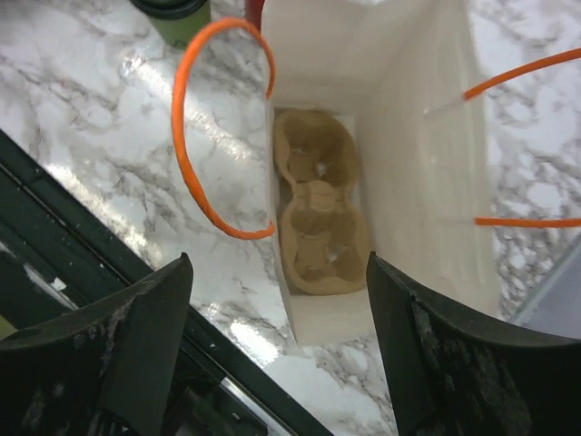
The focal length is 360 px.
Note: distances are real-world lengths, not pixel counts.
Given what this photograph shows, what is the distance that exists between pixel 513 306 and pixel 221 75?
0.498 metres

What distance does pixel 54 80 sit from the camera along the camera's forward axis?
1.445 ft

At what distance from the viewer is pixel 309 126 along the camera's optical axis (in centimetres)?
42.9

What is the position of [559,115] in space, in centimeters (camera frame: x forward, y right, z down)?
(49.8, 37.8, -14.7)

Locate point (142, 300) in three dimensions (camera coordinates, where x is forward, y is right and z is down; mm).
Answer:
(101, -43, 23)

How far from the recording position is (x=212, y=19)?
461mm

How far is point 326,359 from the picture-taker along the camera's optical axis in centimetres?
45.9

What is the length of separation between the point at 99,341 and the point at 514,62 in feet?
1.971

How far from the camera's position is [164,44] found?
17.87 inches

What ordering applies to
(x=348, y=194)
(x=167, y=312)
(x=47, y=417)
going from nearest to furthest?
(x=47, y=417) → (x=167, y=312) → (x=348, y=194)

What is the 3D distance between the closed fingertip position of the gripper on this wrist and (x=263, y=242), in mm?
310

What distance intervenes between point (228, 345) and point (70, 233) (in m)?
0.241

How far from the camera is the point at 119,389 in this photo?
0.087 metres

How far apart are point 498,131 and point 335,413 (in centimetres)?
44.0

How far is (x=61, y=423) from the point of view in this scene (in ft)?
0.223

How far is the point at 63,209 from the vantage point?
0.437m

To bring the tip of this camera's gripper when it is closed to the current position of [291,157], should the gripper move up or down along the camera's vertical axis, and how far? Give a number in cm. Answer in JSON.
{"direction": "up", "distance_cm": 9.9}

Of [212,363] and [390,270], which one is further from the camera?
[212,363]

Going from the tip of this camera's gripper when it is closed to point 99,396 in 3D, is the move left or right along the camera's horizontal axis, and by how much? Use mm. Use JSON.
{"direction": "left", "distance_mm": 37}

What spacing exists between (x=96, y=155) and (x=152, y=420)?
41.7 centimetres

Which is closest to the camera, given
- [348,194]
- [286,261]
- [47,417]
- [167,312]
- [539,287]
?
[47,417]

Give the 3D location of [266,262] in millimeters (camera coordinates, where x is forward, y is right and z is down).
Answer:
(456, -34, 54)

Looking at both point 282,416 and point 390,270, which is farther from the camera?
point 282,416

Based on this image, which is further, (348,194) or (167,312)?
(348,194)

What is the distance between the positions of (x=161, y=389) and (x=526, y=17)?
2.085 ft

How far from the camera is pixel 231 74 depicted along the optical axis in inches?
18.11

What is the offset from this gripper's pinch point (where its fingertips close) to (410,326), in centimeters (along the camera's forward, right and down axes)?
(-5.4, 3.8, 0.9)
